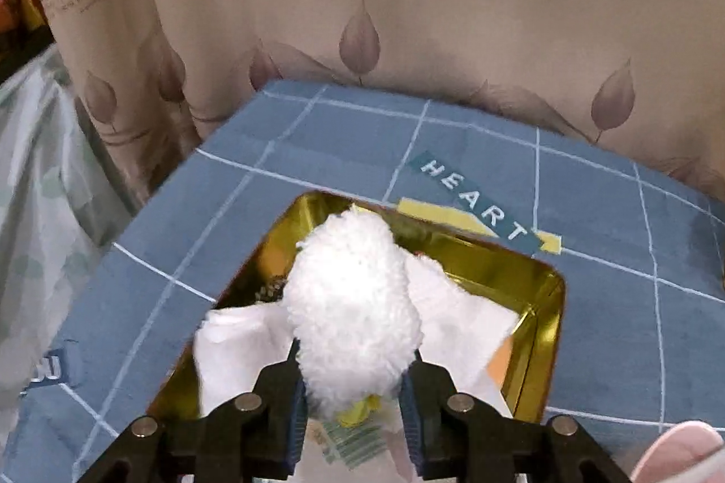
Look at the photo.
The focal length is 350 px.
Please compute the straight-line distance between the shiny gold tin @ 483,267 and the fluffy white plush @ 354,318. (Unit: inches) 6 in
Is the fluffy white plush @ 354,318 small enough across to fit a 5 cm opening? Yes
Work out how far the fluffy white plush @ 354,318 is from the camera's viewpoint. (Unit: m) 0.09 m
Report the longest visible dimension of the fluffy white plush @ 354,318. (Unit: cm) 5 cm
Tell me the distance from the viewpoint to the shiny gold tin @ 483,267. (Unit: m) 0.21 m
